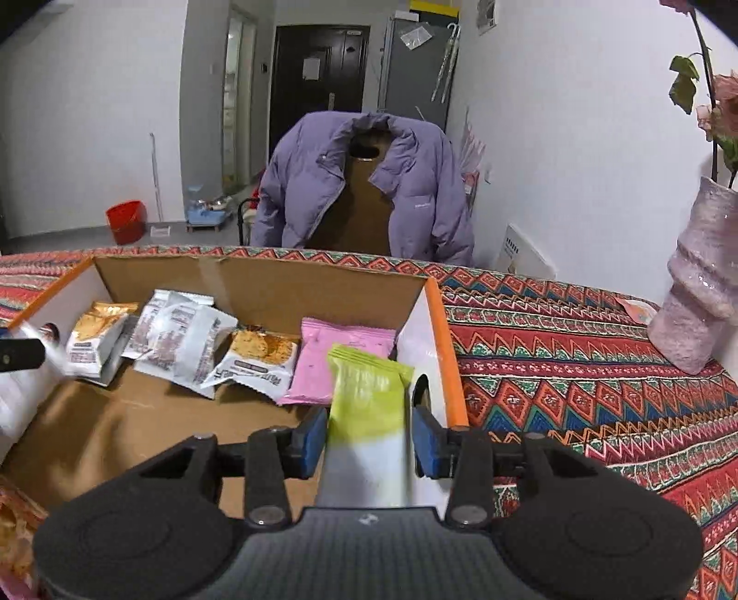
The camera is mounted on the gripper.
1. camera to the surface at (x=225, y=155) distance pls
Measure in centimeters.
286.2 centimeters.
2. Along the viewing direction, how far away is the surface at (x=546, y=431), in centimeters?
I'd say 22.5 centimeters.
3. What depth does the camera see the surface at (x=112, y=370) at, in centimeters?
Roughly 21.3 centimeters from the viewpoint.
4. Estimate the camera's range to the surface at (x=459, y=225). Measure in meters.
Close to 0.935 meters.
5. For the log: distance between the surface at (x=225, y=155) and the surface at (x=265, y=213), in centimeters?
Approximately 252.8 centimeters.
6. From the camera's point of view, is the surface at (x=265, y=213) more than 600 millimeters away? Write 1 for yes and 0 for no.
1
